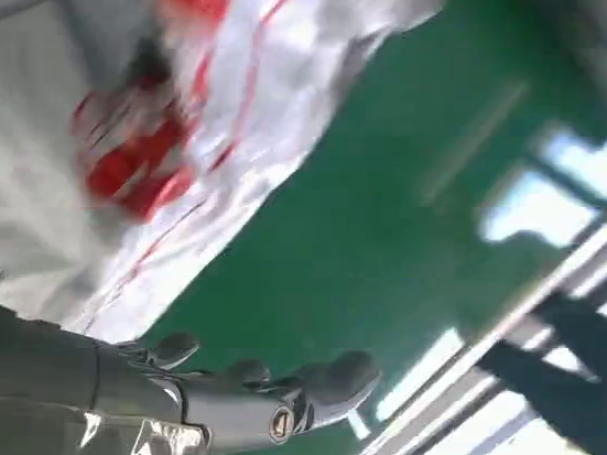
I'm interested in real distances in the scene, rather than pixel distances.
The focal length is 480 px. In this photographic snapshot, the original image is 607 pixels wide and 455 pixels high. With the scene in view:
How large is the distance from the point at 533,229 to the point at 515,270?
62 millimetres

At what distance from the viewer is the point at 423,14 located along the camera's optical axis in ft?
1.07

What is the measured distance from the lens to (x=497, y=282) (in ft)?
1.95

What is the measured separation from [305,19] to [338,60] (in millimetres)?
41

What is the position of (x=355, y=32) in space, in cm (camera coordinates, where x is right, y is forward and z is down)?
(3.2, 31.1, -12.3)

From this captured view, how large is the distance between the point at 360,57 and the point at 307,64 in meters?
0.04

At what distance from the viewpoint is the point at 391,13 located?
0.32 m

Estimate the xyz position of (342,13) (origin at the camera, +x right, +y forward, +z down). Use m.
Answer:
(0.022, 0.298, -0.130)

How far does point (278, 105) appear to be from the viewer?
0.31 meters

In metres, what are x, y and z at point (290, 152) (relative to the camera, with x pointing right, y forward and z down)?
(-0.010, 0.339, -0.052)

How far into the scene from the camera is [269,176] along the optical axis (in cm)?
34.0

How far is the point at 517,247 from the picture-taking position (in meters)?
0.57

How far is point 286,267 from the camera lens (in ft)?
1.37

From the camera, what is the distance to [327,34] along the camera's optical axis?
0.30m

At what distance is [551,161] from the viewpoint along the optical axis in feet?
1.61
